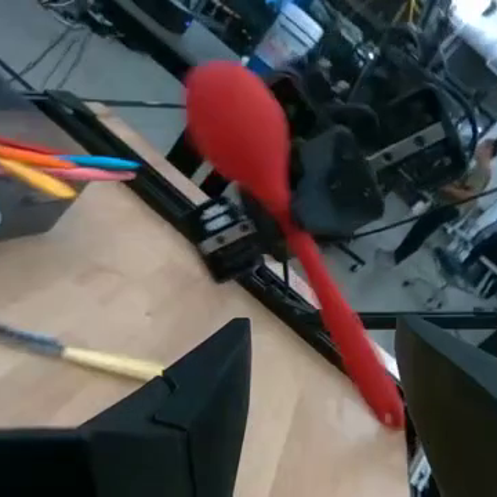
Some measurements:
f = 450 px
Q: Would the gripper's fingertips be past the red spoon at (239, 135) after a 17 cm push forward? Write 1 for yes and 0 for no.
A: 1
Q: Quick one: is the red spoon at (239, 135) right or left of the gripper in the frame?
A: left
Q: In the camera frame, which vertical direction should the end effector take to avoid the red spoon at (239, 135): down or up?
A: down
